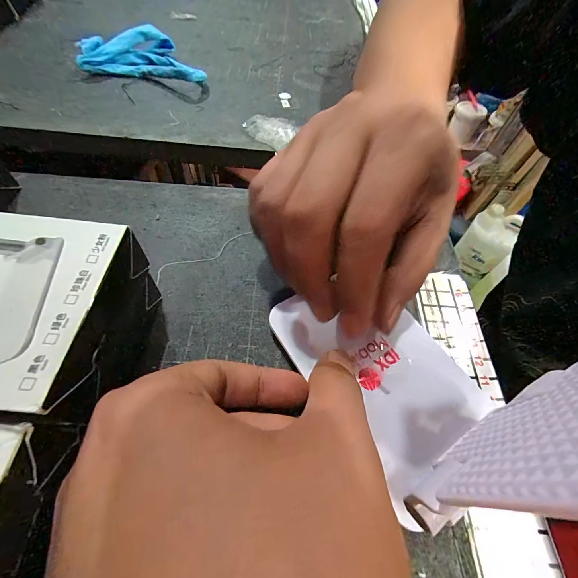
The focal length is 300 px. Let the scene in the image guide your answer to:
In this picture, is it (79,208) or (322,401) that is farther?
(79,208)

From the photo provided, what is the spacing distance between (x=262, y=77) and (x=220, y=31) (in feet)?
0.38

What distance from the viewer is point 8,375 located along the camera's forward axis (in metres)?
0.09

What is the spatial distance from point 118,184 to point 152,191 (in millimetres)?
24

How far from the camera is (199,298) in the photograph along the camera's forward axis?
0.17 meters

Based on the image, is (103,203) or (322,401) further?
(103,203)

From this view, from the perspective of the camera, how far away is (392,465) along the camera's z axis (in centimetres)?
12.2

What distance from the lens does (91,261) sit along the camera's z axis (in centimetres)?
10.8

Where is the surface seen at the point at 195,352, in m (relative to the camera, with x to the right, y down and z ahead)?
(-0.046, 0.032, 0.150)

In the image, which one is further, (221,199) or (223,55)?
(223,55)

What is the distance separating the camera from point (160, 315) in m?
0.16

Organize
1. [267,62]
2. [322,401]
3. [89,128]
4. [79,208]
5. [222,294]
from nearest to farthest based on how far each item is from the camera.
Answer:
1. [322,401]
2. [222,294]
3. [79,208]
4. [89,128]
5. [267,62]

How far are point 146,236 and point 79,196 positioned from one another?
0.199ft

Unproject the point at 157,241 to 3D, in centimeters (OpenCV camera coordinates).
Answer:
(-8.0, -2.9, 18.4)

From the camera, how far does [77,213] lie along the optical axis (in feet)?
0.64

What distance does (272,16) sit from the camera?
38.6cm

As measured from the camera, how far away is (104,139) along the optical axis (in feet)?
0.77

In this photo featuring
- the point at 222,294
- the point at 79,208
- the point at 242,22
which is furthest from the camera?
the point at 242,22

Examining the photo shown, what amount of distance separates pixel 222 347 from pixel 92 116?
0.769 ft

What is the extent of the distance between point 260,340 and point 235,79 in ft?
0.89

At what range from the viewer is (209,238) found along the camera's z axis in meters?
0.19

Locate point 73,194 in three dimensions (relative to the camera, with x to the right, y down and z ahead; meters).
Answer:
(-0.143, -0.063, 0.201)
